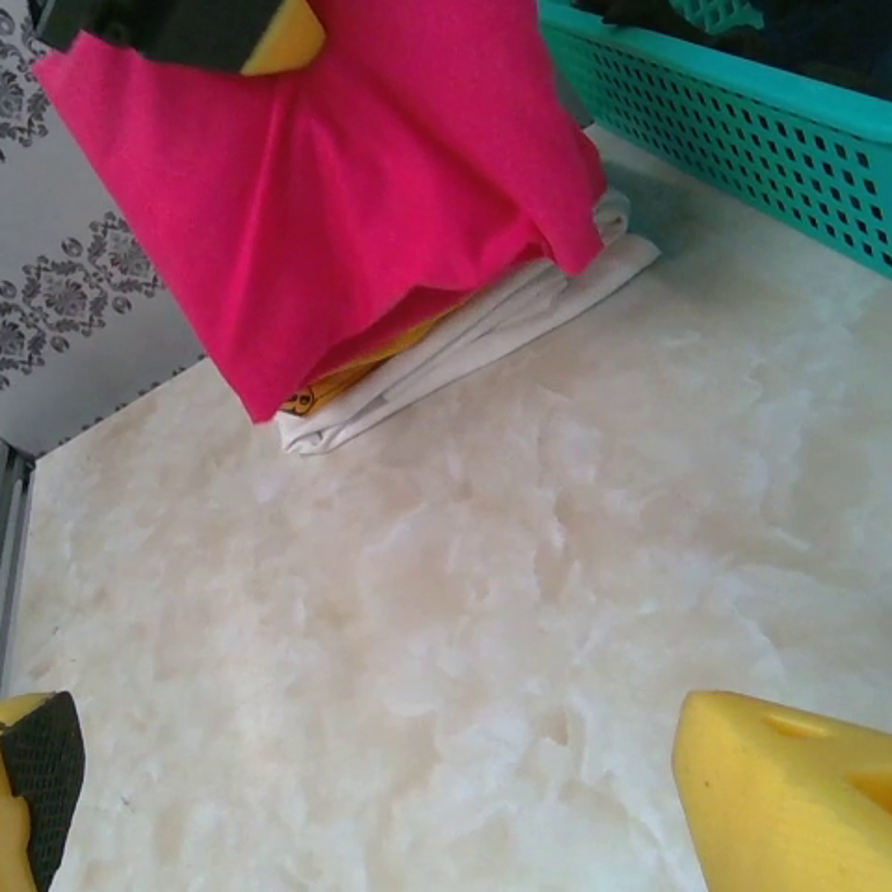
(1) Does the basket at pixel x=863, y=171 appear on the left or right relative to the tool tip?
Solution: Right.
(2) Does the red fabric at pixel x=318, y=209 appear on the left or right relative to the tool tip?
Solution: Left.
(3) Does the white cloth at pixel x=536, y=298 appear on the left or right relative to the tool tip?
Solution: Right.
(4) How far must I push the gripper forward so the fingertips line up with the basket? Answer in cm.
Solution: Around 21.5 centimeters.
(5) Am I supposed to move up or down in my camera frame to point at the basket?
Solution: Up.
